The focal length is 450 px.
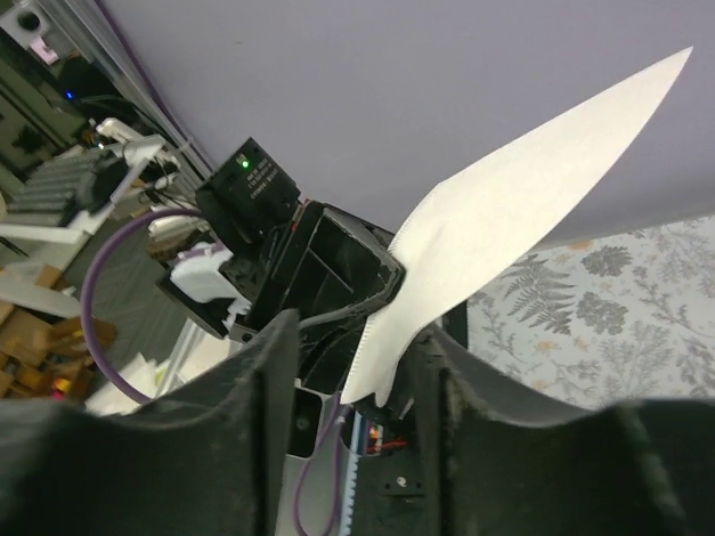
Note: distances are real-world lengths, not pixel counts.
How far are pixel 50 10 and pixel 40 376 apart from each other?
2765 mm

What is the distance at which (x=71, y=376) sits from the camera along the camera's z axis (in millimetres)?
2590

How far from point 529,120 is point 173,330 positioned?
2.439m

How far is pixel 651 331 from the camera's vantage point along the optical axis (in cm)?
53.1

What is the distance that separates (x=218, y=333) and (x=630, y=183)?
624mm

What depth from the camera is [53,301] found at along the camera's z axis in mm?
3057

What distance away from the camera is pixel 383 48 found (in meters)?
0.560

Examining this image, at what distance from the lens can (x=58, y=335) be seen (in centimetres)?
279.9

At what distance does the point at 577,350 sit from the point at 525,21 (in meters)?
0.403

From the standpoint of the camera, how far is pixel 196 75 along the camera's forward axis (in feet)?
2.036

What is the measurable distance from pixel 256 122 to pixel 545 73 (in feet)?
1.318

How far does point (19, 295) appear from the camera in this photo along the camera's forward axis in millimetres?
2872

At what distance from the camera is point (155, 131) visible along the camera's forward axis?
0.666 meters

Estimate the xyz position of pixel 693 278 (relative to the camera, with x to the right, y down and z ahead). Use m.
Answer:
(0.420, 0.014, 0.551)

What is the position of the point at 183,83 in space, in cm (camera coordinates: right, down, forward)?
(-24.8, -26.2, 63.2)

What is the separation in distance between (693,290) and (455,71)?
1.317ft

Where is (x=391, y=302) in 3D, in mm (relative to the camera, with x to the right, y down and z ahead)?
(13, 14, 175)

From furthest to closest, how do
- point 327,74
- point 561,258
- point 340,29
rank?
point 561,258 → point 327,74 → point 340,29

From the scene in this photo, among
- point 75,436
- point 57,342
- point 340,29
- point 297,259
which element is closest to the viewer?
point 75,436

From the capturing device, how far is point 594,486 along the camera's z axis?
0.030m

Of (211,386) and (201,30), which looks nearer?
(211,386)

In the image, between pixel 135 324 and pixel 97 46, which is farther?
pixel 135 324
